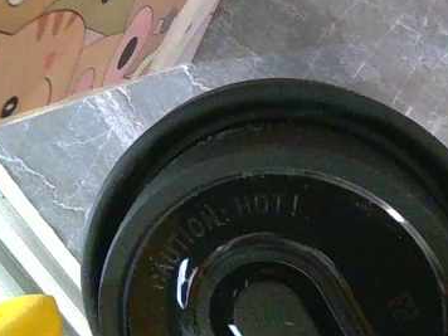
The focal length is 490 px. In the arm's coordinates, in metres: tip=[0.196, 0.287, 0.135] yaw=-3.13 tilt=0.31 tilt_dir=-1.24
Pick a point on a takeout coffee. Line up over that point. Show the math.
Takeout coffee: pixel (290, 276)
Spot straight below the gripper: (271, 316)
Error right in the image ≈ 0.003 m
Error up in the image ≈ 0.010 m
Image right, in the arm's axes = (cos(yaw), sin(yaw)) = (cos(-3.13), sin(-3.13)) = (-1.000, -0.012)
Image up, in the arm's axes = (-sin(yaw), cos(yaw)) = (0.012, -1.000)
Move = error right × image right + error up × image up = 0.003 × (-1.000, -0.012) + 0.010 × (0.012, -1.000) = (-0.003, -0.010) m
New position = tip + move = (0.196, 0.287) + (-0.003, -0.010) = (0.193, 0.277) m
Distance to move = √((-0.003)² + (-0.010)²) = 0.010 m
Lined up already (within 0.02 m)? 0.010 < 0.02, so yes
